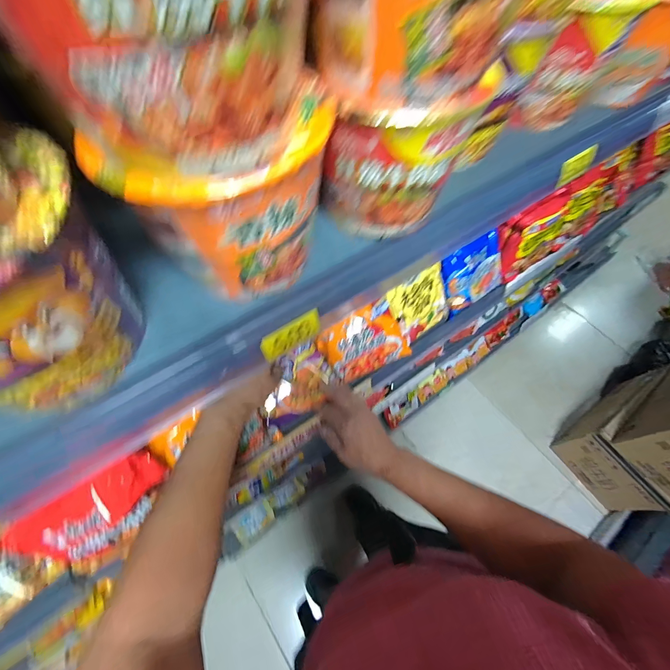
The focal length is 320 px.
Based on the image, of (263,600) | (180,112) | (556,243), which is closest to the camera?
(180,112)

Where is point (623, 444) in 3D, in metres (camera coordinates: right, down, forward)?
(0.998, 0.380, 1.106)

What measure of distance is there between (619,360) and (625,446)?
3.129ft

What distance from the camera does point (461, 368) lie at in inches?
55.82

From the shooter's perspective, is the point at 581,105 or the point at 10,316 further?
the point at 581,105

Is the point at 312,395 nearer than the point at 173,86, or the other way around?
the point at 173,86

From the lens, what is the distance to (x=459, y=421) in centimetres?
162.7

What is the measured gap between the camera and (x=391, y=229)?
268mm

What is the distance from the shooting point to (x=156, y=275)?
0.227m

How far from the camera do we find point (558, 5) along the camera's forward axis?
22.8 cm

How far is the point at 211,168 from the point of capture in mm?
137

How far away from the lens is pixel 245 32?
104 millimetres

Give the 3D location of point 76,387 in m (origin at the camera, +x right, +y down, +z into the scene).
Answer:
(-0.150, 0.030, 0.185)

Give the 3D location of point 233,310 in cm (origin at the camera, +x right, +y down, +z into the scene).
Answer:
(-8.0, -1.9, 25.0)

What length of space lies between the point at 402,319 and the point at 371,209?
36.4cm

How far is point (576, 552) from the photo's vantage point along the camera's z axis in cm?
30.5

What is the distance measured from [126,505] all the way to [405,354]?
1.544 ft

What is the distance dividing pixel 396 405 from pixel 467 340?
1.422 ft

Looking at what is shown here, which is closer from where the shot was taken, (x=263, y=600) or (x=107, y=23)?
(x=107, y=23)

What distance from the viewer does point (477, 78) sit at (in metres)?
0.181

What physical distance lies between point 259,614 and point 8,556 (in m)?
1.048

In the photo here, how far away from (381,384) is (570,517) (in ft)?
4.004

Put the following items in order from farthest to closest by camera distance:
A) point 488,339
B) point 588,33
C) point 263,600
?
point 488,339
point 263,600
point 588,33
